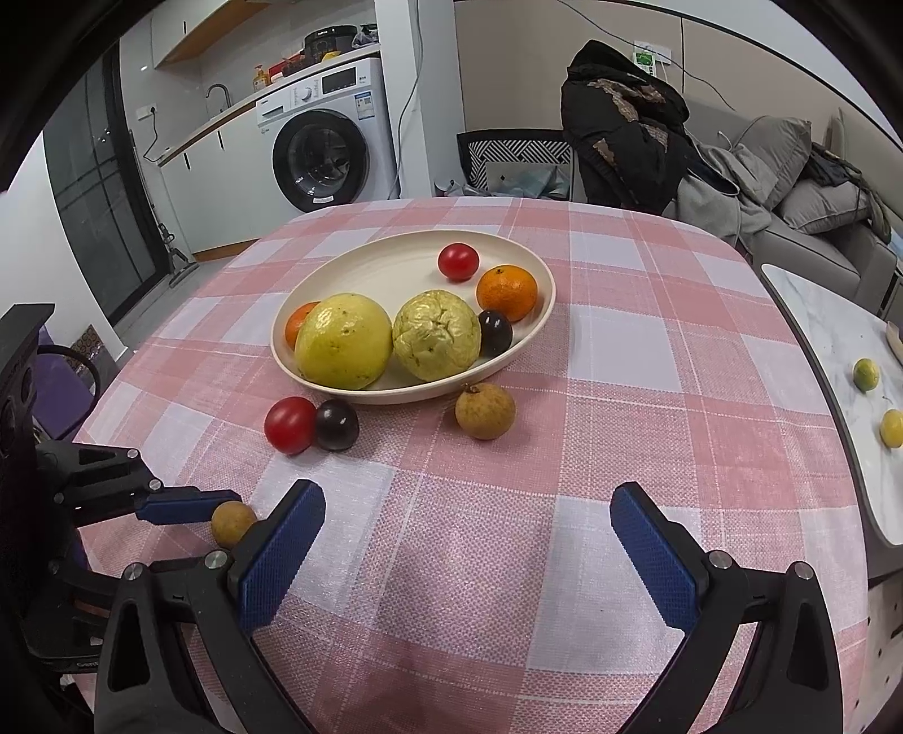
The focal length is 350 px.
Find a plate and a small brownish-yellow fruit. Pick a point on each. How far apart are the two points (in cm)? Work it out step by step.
Plate: at (393, 269), depth: about 28.7 cm
Small brownish-yellow fruit: at (484, 409), depth: about 15.4 cm
Gap in the image plane: about 13.6 cm
Depth gap = 28.7 - 15.4 = 13.3 cm
Total distance = sqrt(gap in the image plane^2 + depth gap^2) = sqrt(13.6^2 + 13.3^2) = 19.0 cm
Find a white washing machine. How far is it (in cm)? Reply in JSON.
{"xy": [324, 126], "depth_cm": 94.3}
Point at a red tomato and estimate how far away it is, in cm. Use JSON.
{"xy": [289, 422], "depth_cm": 15.8}
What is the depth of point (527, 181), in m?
1.430
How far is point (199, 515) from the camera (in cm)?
12.7
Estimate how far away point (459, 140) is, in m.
1.295
